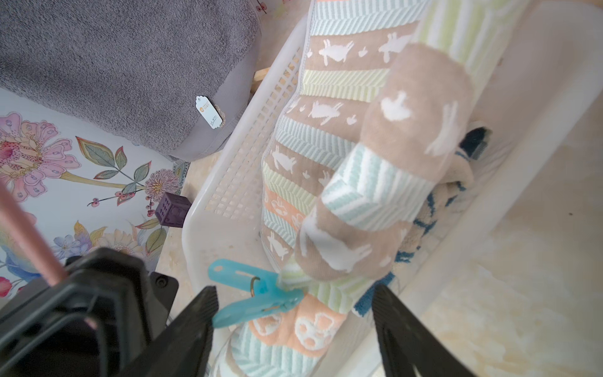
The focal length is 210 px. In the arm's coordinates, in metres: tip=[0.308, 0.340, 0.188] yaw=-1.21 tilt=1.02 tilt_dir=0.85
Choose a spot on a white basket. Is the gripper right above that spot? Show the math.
White basket: pixel (220, 232)
Going straight down, the gripper lands at: (319, 297)
Gap right in the image ~ -0.216 m
Gap up in the image ~ 0.063 m
Image right, in the arm's axes = (cos(yaw), sin(yaw)) = (cos(-1.21), sin(-1.21)) = (0.353, -0.936)
Image up, in the arm's axes = (-sin(yaw), cos(yaw)) = (0.936, 0.353)
Move = gap right * image right + gap up * image up = -0.216 * (0.353, -0.936) + 0.063 * (0.936, 0.353) = (-0.017, 0.224) m
New position = tip + move = (0.308, 0.340) + (-0.017, 0.224) = (0.291, 0.564) m
Distance to move = sqrt((-0.017)**2 + 0.224**2) = 0.225 m
Lined up (within 0.02 m)? 0.225 >= 0.02, so no
